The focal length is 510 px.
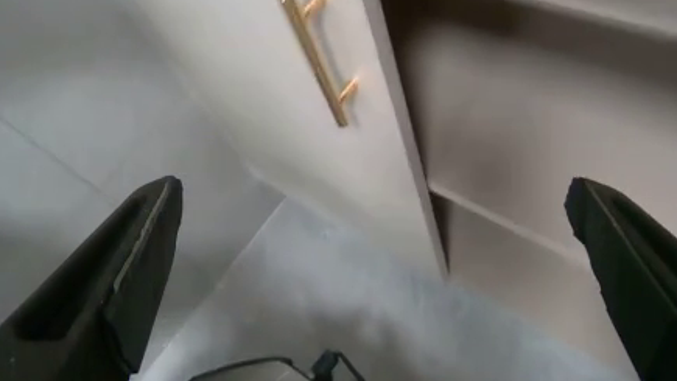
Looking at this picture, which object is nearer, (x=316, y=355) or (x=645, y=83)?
(x=645, y=83)

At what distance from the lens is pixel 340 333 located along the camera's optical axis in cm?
95.6

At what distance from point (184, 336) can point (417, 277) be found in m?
0.51

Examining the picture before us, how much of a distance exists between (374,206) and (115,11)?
1.424 ft

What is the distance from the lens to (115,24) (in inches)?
26.93

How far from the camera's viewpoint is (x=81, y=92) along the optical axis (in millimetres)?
713

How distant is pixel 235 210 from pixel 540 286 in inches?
23.21

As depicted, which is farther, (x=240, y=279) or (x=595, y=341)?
(x=240, y=279)

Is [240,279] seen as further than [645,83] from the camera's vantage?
Yes

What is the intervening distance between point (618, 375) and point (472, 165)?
0.48 metres

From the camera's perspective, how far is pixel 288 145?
0.73 meters

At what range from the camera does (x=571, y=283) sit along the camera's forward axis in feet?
2.57

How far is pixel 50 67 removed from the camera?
667mm

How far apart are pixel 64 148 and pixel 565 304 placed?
2.557 ft

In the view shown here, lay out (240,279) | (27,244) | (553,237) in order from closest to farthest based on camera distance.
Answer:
(553,237)
(27,244)
(240,279)

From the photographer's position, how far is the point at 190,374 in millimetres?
1033

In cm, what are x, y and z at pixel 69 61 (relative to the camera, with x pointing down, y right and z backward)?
(-17.2, -35.9, -67.9)

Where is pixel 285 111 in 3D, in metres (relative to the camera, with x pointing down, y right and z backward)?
(-0.097, -0.064, -0.626)

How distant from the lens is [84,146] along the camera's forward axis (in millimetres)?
745

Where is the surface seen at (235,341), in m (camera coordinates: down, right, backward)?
(0.308, -0.208, -1.022)

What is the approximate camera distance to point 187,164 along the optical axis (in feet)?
2.94

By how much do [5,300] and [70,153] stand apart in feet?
0.80

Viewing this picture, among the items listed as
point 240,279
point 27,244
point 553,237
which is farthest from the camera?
point 240,279
